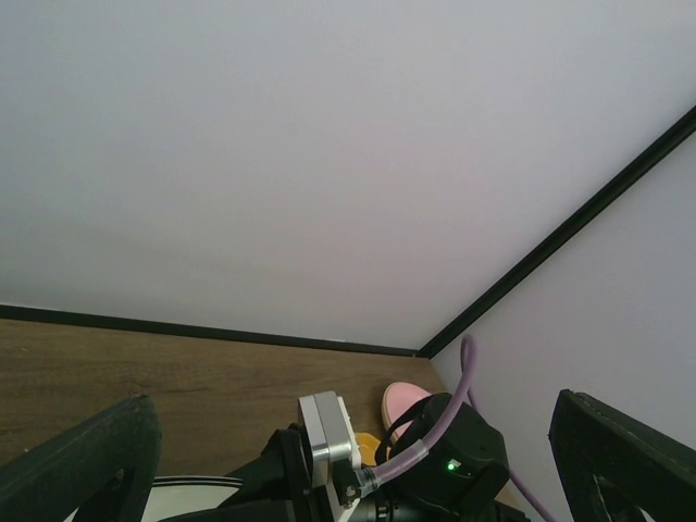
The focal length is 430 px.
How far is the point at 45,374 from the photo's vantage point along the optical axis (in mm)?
449

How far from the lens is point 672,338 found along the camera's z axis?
0.800 metres

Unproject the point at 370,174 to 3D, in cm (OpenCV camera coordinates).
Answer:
(2.5, -12.7, 60.0)

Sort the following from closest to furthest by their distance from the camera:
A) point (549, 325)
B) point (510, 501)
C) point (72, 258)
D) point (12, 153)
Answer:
point (12, 153), point (72, 258), point (510, 501), point (549, 325)

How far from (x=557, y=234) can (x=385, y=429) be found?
0.589 metres

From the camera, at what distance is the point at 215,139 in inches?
18.20

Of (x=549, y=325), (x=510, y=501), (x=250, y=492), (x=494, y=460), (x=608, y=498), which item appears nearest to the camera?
(x=608, y=498)

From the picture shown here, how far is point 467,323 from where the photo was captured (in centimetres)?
107.1

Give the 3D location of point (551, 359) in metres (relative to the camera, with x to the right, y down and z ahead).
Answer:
(0.440, 0.209, 0.935)

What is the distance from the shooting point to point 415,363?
101.2cm

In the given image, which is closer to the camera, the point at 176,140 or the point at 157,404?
the point at 176,140

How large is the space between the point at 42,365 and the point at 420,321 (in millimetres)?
737

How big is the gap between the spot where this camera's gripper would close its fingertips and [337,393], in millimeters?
679

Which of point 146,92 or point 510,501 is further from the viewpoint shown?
point 510,501

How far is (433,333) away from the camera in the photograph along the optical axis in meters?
1.081

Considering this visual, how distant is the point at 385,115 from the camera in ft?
1.767

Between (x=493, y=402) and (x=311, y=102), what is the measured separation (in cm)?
81.5

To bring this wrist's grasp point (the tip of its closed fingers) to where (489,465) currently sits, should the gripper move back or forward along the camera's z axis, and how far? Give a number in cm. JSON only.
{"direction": "forward", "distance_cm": 19.2}

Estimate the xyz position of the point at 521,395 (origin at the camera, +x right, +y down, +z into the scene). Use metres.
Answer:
(0.382, 0.295, 0.959)

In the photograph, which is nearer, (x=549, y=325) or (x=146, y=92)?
(x=146, y=92)

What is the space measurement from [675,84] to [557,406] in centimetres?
94.7

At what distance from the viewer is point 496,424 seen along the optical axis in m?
0.981

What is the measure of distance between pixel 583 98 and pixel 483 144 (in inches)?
7.63

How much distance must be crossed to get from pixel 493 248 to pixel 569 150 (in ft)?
0.788

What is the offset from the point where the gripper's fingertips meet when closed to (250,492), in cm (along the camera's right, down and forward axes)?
(-6.4, 10.7, 16.9)

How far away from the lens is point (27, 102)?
36.2cm

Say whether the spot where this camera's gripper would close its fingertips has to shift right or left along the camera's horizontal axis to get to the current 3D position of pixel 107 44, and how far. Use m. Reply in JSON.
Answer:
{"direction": "left", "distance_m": 0.209}
